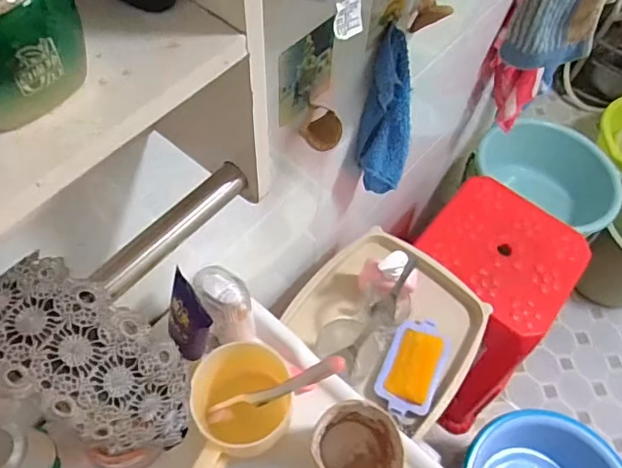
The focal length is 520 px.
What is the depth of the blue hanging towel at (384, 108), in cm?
65.1
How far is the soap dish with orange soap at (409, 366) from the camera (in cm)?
74.2
